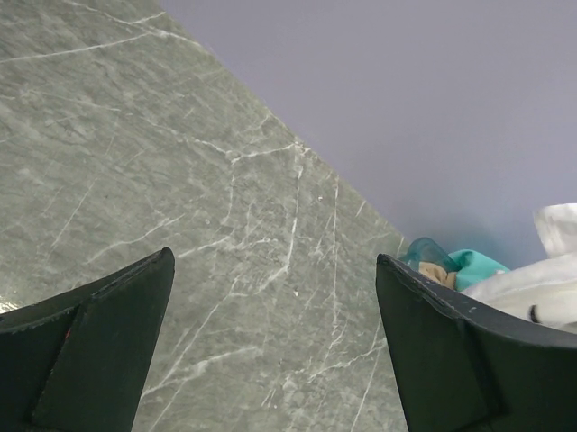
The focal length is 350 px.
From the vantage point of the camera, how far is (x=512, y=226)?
0.719 meters

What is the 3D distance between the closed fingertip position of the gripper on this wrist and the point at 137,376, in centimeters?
6.5

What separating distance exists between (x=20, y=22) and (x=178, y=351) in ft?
1.325

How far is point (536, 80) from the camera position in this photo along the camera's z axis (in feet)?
1.610

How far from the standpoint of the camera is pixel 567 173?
592mm

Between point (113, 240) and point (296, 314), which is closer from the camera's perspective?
point (113, 240)

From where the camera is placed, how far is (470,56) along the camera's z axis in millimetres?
489

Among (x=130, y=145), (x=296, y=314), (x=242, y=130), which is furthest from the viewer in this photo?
(x=242, y=130)

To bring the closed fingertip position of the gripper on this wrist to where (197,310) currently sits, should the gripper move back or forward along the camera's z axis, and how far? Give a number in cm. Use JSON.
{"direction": "forward", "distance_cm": 27.2}

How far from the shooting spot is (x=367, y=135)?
2.088ft

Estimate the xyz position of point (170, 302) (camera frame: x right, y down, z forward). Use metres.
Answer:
(-0.133, 0.097, 0.401)

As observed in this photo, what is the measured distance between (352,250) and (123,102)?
45.6 centimetres

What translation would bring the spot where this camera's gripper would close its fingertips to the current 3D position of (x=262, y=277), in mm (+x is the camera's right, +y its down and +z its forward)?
(-29, 67, 355)

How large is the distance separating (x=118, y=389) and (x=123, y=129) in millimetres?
393

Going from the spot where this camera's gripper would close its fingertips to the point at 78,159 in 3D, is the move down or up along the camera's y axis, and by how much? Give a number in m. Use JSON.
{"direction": "up", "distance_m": 0.082}

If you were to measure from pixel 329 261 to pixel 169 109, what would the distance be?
1.157ft

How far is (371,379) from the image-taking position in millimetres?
595

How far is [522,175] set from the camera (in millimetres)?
618

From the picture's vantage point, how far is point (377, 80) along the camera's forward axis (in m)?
0.551

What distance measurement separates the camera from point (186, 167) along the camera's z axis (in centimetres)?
47.5

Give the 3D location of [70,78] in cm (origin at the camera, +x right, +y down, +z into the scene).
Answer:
(-25.0, -16.2, 40.4)

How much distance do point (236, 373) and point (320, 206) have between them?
0.330 metres

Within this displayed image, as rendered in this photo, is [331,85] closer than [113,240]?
No

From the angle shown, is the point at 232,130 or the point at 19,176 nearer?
the point at 19,176

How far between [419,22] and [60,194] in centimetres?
48.9

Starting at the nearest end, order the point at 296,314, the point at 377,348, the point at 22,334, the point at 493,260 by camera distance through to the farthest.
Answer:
the point at 22,334 < the point at 296,314 < the point at 377,348 < the point at 493,260

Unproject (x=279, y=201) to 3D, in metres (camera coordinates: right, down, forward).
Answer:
(-0.013, -0.028, 0.579)
